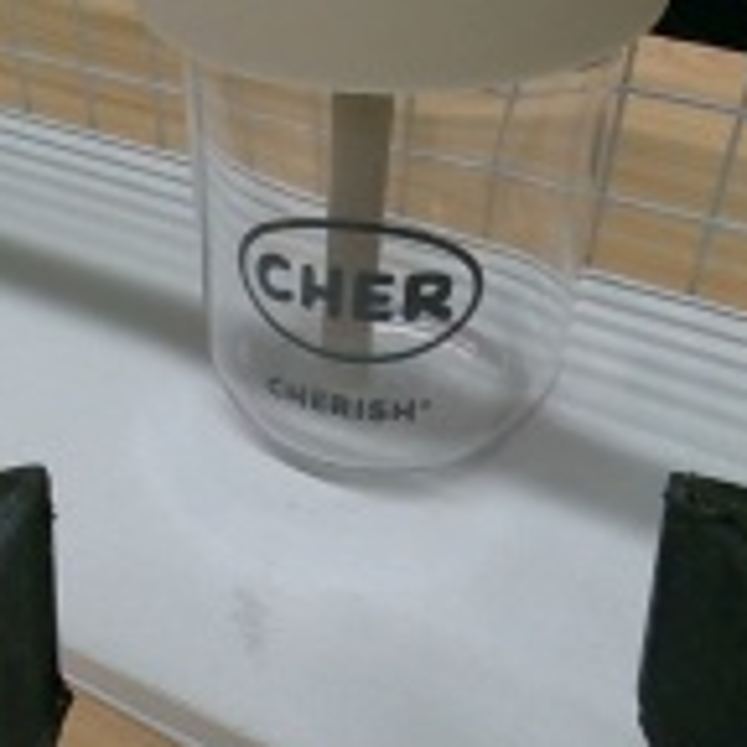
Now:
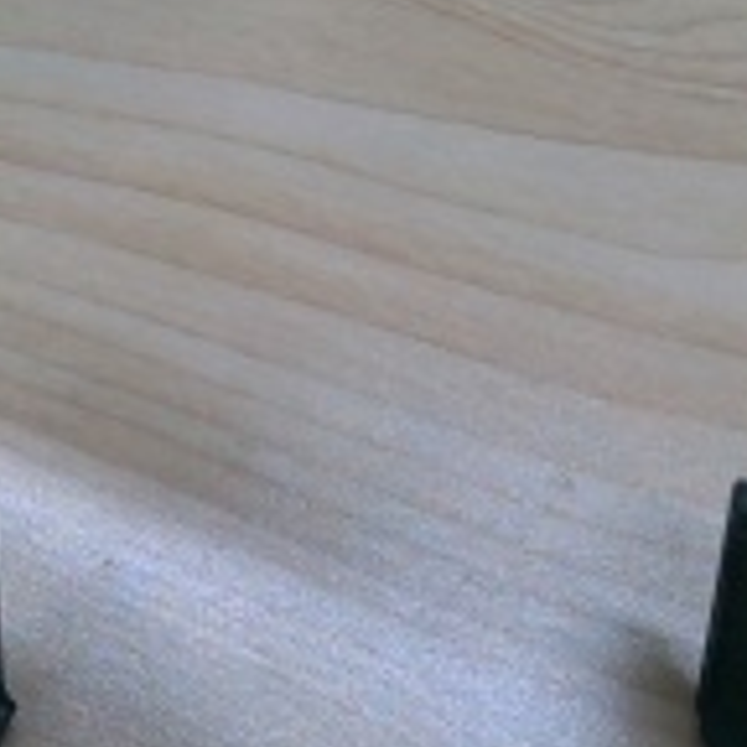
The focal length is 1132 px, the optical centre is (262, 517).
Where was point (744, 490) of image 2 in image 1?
on the gripper
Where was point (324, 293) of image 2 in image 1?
out of view
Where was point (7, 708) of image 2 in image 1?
on the gripper
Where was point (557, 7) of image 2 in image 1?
out of view
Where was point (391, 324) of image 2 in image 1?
out of view
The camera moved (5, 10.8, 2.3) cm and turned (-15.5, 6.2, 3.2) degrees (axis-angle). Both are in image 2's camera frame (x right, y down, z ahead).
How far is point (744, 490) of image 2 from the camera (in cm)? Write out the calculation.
In image 1: it moves with the camera, so can't triangulate
Depth by eye ≈ 8.6 cm
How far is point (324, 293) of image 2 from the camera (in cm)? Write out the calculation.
In image 1: out of view, so can't triangulate
Depth by eye ≈ 12.9 cm
